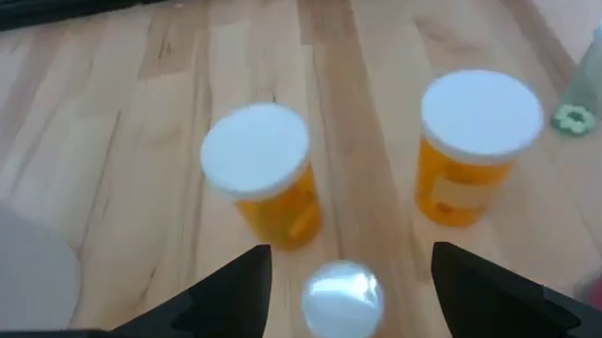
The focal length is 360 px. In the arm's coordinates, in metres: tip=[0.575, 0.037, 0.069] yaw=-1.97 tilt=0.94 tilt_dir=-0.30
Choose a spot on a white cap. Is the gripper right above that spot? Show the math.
White cap: pixel (483, 112)
Where the gripper would land: (352, 273)
Gap right in the image ≈ 0.054 m
Gap up in the image ≈ 0.058 m
Image right, in the arm's axes = (cos(yaw), sin(yaw)) = (cos(-1.97), sin(-1.97)) = (-0.389, -0.921)
Image up, in the arm's axes = (-sin(yaw), cos(yaw)) = (0.921, -0.389)
Move = gap right × image right + gap up × image up = 0.054 × (-0.389, -0.921) + 0.058 × (0.921, -0.389) = (0.032, -0.072) m
New position = tip + move = (0.575, 0.037) + (0.032, -0.072) = (0.607, -0.035) m
Length of the move = √(0.032² + (-0.072)²) = 0.079 m
Lined up (within 0.02 m)? 0.079 ≥ 0.02, so no
